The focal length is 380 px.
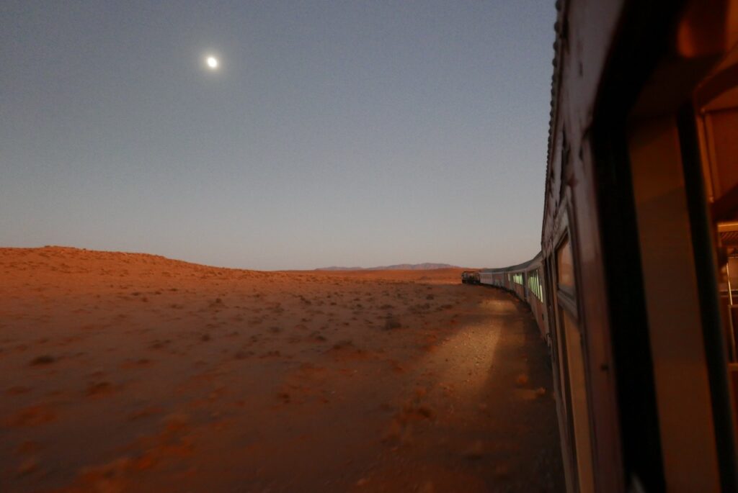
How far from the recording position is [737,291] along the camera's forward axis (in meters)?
3.93

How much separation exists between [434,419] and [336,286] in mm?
30261

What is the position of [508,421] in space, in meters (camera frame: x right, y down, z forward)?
(1.96, 2.46, 5.41)

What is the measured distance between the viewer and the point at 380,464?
443 cm

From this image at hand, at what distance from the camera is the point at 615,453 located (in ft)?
4.14

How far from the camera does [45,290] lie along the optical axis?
18.6 m

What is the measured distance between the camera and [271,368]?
810 cm

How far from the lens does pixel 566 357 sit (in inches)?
112

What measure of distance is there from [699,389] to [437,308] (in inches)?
696

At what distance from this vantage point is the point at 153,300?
16.9m

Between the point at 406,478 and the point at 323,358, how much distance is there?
5.05 meters

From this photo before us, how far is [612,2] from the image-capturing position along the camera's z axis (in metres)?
0.90

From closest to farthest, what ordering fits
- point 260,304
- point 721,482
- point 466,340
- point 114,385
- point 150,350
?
point 721,482, point 114,385, point 150,350, point 466,340, point 260,304

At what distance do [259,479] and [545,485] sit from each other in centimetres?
296

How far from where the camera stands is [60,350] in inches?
338

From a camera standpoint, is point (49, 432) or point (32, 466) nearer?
point (32, 466)

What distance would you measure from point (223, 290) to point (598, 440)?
78.8 feet

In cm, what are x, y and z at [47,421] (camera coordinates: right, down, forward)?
(-443, 241, 530)

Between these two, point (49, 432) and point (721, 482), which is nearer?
point (721, 482)

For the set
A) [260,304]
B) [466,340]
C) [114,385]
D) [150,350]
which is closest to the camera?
[114,385]

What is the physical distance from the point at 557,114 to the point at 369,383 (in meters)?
6.29

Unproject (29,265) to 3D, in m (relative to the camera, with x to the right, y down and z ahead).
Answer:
(-26.88, 1.49, 30.52)

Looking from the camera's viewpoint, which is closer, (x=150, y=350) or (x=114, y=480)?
(x=114, y=480)
